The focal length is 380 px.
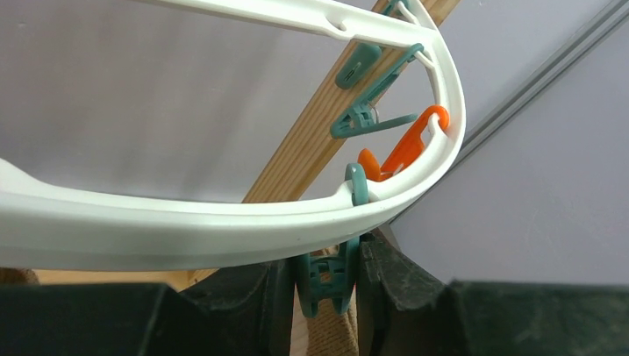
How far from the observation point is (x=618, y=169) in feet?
1.844

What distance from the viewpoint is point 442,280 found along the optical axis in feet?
2.538

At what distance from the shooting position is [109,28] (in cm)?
39.4

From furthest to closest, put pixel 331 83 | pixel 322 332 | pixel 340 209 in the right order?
1. pixel 331 83
2. pixel 322 332
3. pixel 340 209

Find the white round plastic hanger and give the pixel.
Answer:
(221, 222)

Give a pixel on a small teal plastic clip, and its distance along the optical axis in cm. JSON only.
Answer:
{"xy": [325, 288], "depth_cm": 12.2}

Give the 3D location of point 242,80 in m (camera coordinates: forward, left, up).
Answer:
(0.494, 0.092, 0.126)

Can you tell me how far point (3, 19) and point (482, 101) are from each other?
27.16 inches

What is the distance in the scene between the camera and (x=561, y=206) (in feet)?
2.030

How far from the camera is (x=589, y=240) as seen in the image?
22.70 inches

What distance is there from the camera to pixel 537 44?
24.40 inches

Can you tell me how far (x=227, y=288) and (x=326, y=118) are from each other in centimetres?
24.9

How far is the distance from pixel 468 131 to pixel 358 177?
712 millimetres

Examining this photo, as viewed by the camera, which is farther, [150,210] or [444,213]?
[444,213]

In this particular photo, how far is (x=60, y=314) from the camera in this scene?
34 mm

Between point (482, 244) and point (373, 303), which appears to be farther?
point (482, 244)

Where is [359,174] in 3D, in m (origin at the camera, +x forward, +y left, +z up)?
(0.112, -0.013, 0.001)

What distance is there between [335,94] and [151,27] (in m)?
0.234

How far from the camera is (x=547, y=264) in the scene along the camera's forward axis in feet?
2.032
